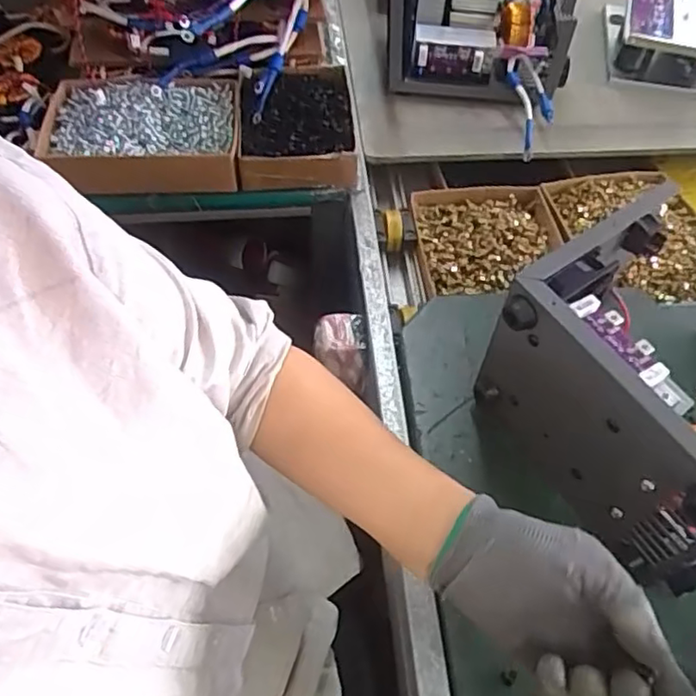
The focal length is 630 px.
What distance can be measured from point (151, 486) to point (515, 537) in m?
0.199

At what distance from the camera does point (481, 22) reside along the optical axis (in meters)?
0.804

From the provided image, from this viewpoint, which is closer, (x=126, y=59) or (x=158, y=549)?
(x=158, y=549)

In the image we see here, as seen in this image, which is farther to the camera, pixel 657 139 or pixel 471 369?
pixel 657 139

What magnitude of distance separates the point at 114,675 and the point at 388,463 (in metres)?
0.188

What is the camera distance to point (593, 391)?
0.422m

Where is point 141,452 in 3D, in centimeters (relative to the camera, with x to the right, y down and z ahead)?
(-10.5, 5.3, 31.9)

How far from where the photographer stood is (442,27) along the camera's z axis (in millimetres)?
789

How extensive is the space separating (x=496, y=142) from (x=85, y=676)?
0.687 metres

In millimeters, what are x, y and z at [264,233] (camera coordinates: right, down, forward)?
(-154, -211, 1148)

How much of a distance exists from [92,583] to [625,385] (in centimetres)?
32.2

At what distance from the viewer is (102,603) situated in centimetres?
30.0

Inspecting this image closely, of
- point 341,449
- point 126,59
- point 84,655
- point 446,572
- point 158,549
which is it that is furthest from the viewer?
point 126,59

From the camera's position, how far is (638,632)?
0.331 meters

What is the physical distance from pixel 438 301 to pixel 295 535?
10.50 inches

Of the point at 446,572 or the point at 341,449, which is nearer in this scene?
the point at 446,572

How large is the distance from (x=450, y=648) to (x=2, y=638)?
0.301 m

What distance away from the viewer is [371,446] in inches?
16.11

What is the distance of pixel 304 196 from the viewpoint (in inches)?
28.05

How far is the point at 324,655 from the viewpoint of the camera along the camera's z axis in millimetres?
538

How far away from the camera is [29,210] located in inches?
10.65

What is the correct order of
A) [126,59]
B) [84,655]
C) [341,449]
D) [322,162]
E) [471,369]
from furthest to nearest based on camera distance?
[126,59], [322,162], [471,369], [341,449], [84,655]

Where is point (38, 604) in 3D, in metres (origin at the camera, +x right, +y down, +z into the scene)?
(-0.129, 0.107, 0.261)
